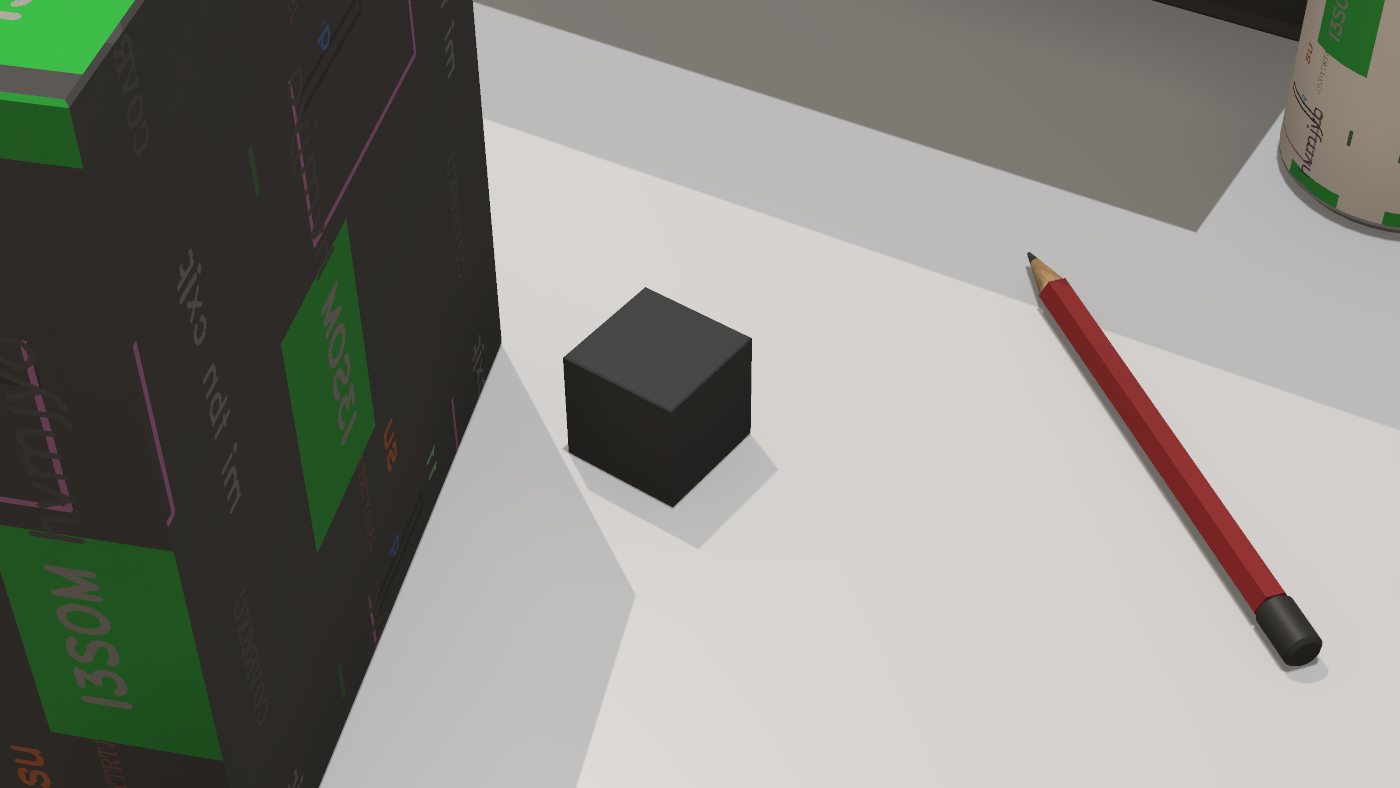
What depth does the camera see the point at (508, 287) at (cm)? 59.4
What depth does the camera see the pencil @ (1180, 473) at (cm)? 53.0
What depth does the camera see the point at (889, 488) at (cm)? 53.9
